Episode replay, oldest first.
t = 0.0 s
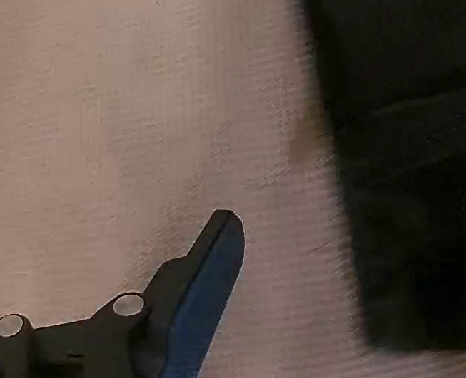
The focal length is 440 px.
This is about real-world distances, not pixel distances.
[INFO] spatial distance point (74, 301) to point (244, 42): 13.0 cm
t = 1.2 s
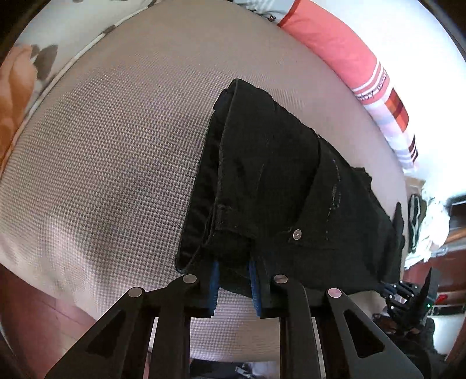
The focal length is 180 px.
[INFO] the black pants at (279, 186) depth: 18.0 cm
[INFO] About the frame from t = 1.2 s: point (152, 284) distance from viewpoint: 13.7 cm
